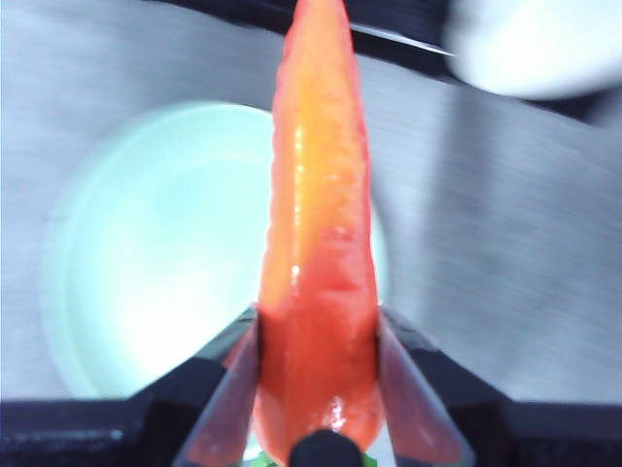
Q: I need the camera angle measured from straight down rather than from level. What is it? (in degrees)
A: Approximately 17°.
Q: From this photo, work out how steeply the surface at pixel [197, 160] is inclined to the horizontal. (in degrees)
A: Approximately 1°.
